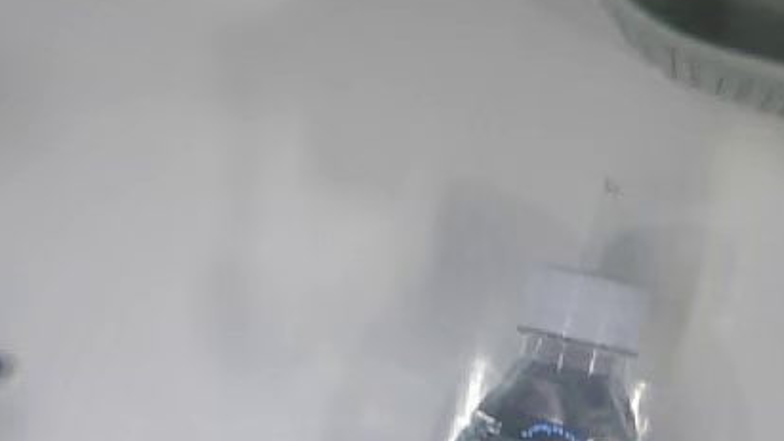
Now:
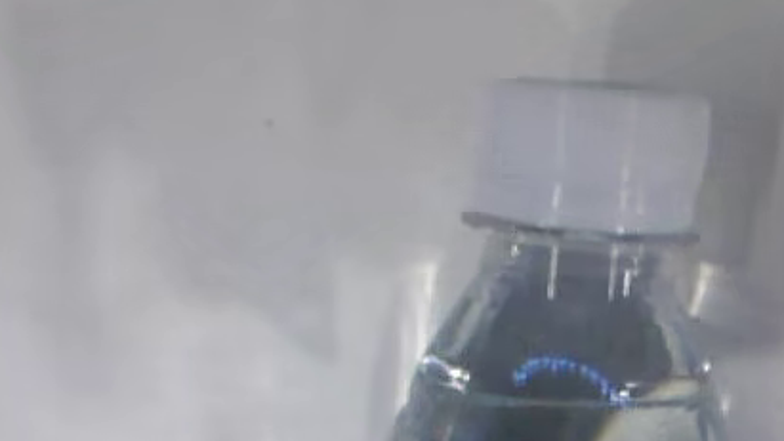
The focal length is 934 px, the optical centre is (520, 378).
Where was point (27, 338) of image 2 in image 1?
[224, 373]
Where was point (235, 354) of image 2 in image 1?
[353, 398]
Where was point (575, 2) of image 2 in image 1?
[586, 231]
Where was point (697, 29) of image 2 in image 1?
[649, 254]
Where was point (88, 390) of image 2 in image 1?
[254, 410]
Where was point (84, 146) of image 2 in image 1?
[292, 265]
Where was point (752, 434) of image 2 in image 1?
out of view
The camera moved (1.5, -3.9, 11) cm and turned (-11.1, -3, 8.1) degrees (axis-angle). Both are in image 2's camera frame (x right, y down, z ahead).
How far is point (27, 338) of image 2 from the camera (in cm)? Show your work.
Same point in image 1: (224, 373)
Lens distortion: small
With the camera's turn undone = (224, 373) rotated by (11.1, 3, -8.1) degrees = (262, 230)
Disparity in x = 262 − 27 = 235 px
Pixels from centre = 262 − 520 = -258 px
Depth = (focal length × move right − pixels from centre × move ahead) ÷ disparity = (934 × 1.5 − (-258) × 11) ÷ 235 = (1401 − (-2838)) ÷ 235 = 4239 ÷ 235 = 18.0 cm
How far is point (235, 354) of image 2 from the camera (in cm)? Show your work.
Same point in image 1: (353, 398)
Lens distortion: small
With the camera's turn undone = (353, 398) rotated by (11.1, 3, -8.1) degrees = (393, 237)
Disparity in x = 393 − 235 = 158 px
Pixels from centre = 393 − 520 = -127 px
Depth = (focal length × move right − pixels from centre × move ahead) ÷ disparity = (934 × 1.5 − (-127) × 11) ÷ 158 = (1401 − (-1397)) ÷ 158 = 2798 ÷ 158 = 17.7 cm
